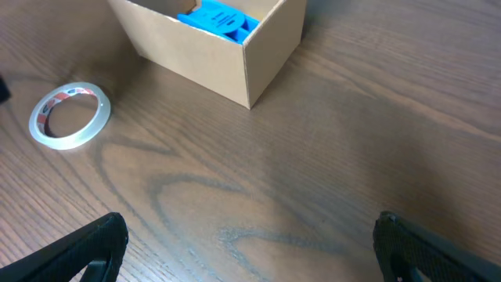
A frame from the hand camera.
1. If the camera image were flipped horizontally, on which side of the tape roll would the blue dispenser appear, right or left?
left
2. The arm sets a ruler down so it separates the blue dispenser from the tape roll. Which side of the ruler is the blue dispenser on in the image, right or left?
right
